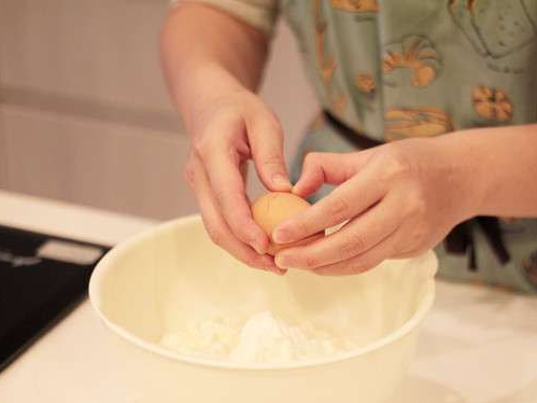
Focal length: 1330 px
Query: Please tell me the depth of the egg shell as seen from the camera.
Result: about 3.2 ft
Query: Work out how far the spot at 321,10 is from the camera's viewpoint.
Result: about 4.1 ft
Query: Give the depth of the bowl rim relative to the camera.
Result: about 2.9 ft
